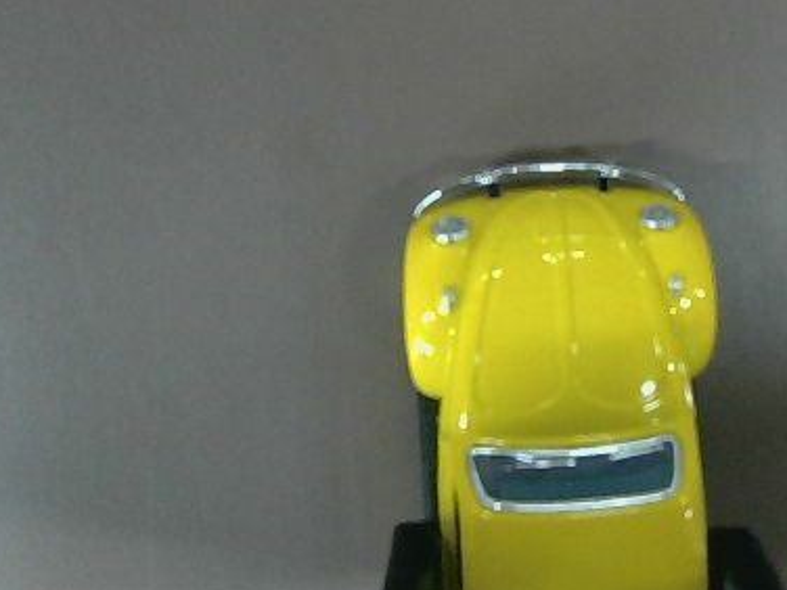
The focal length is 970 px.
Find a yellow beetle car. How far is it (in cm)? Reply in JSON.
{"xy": [559, 279], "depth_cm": 13.6}
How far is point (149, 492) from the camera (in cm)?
16.8
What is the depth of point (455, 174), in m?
0.163
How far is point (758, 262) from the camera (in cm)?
16.8
